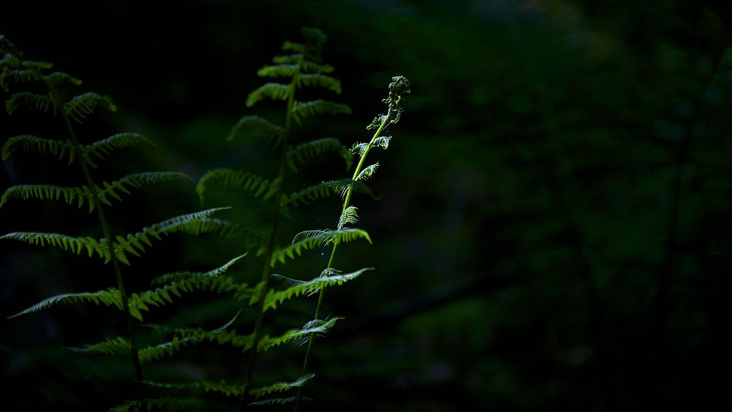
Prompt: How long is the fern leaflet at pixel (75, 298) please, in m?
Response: approx. 0.108 metres

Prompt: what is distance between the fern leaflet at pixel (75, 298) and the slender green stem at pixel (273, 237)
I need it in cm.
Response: approx. 21.6 centimetres

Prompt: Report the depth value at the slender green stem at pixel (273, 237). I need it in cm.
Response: approx. 57.7 centimetres

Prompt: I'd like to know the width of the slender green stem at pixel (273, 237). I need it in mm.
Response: approx. 5 millimetres

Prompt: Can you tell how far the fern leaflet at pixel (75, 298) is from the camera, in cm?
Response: approx. 61.3 centimetres

